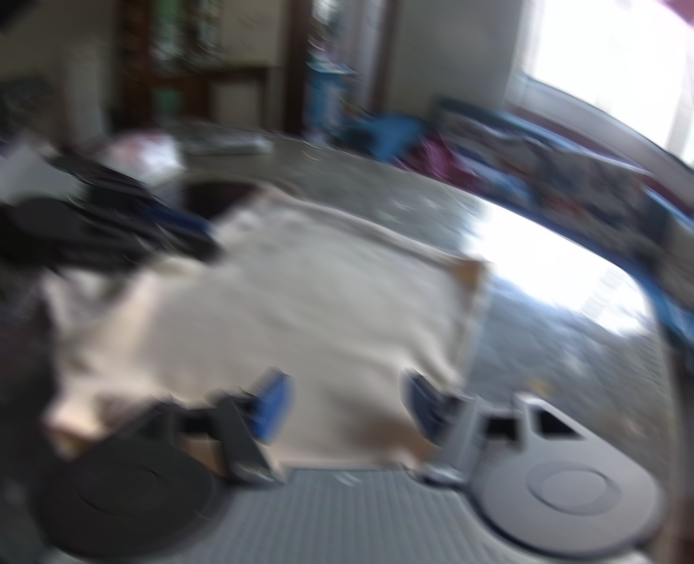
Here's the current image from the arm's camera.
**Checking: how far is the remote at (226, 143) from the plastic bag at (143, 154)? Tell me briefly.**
Somewhere around 7.0 in.

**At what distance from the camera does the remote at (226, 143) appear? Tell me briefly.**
20.2 in from the camera.

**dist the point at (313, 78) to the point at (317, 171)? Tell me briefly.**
My estimate is 104.3 in.

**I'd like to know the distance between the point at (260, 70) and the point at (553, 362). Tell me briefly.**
Straight line: 102.0 in.

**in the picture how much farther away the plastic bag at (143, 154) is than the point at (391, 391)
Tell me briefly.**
The plastic bag at (143, 154) is 6.9 in farther back.

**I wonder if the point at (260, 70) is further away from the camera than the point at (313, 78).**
No

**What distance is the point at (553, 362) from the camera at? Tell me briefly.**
Depth: 9.2 in.

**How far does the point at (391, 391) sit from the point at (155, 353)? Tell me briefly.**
The distance is about 6.4 in.

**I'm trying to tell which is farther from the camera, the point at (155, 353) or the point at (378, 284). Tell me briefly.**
It's the point at (378, 284).

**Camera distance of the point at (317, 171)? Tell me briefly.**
18.3 in.

